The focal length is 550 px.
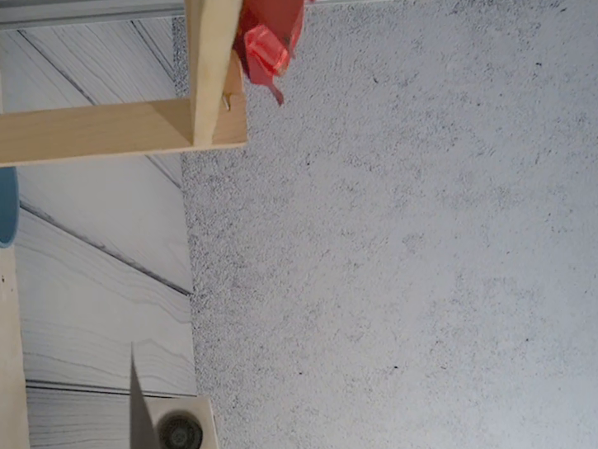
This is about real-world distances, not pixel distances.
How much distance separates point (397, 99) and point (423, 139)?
0.185 ft

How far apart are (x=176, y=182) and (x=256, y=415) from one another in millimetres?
296

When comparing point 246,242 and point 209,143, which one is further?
point 246,242

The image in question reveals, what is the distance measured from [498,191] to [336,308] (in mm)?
237

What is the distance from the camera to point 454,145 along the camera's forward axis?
769mm

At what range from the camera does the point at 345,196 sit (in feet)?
2.433

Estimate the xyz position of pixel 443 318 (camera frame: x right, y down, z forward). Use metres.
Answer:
(0.173, 0.115, 0.740)

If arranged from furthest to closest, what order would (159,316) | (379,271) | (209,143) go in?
(379,271) > (159,316) > (209,143)

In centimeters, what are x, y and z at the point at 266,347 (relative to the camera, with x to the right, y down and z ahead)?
(-4.2, 14.9, 70.1)

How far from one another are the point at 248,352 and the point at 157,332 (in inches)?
4.72

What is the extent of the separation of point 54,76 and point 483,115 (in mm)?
530

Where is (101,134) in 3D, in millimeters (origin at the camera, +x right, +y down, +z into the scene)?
(-83, -35, 231)

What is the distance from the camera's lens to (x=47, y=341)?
63.7 centimetres

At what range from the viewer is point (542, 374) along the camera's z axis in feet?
2.457

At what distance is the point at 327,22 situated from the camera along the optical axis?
0.763m

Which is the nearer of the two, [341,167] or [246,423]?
[246,423]

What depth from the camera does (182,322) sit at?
687 mm

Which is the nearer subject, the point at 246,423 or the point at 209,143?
the point at 209,143

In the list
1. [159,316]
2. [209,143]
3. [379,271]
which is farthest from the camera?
[379,271]

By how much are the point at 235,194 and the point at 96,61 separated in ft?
0.762

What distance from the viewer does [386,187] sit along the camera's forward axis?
75.0 centimetres

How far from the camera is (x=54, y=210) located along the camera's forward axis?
660mm

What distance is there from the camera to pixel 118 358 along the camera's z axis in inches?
26.05
